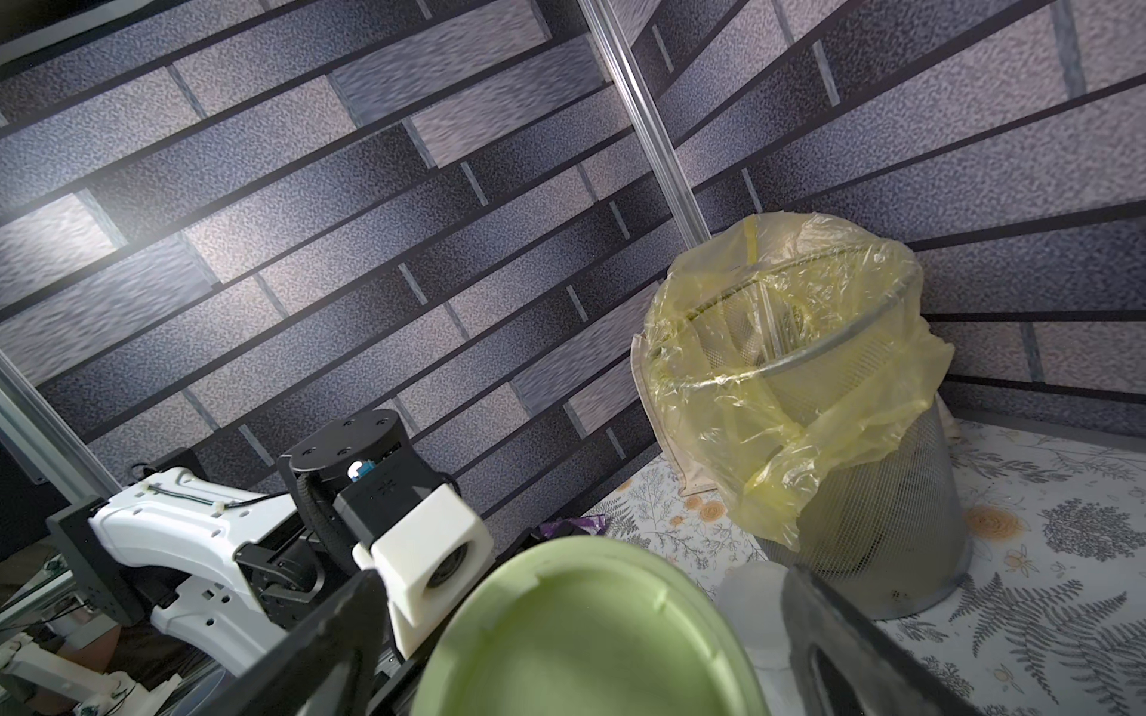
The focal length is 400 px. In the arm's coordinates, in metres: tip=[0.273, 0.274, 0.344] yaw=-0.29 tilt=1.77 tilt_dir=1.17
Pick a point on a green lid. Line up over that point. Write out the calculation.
Green lid: pixel (602, 637)
Going straight down, the gripper lands at: (618, 653)
Gap right in the image: about -0.003 m
Gap up in the image: about 0.002 m
Image right, in the arm's axes = (cos(yaw), sin(yaw)) = (cos(-0.29), sin(-0.29)) = (0.958, -0.286)
Image up, in the arm's axes = (-sin(yaw), cos(yaw)) = (0.286, 0.958)
Move = gap right * image right + gap up * image up = -0.003 * (0.958, -0.286) + 0.002 * (0.286, 0.958) = (-0.002, 0.003) m
Target = tip + move = (0.273, 0.274) + (-0.002, 0.003) = (0.271, 0.277) m
Length of the move = sqrt((-0.002)^2 + 0.003^2) = 0.004 m
Already lined up (within 0.02 m)? 0.004 < 0.02, so yes
